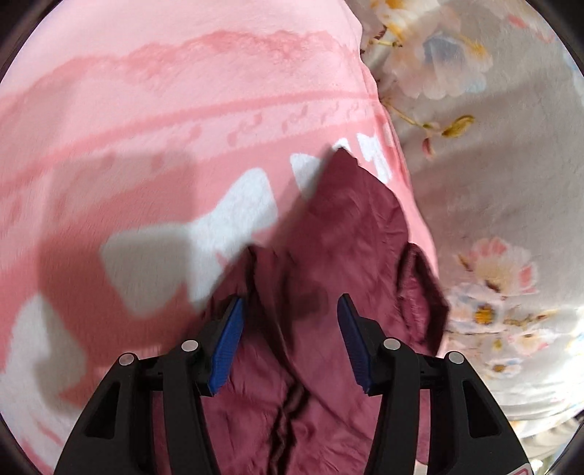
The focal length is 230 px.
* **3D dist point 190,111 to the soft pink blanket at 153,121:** 1 inch
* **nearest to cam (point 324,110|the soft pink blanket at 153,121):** the soft pink blanket at 153,121
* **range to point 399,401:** 2 inches
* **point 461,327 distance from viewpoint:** 20 inches
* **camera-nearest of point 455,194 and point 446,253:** point 455,194
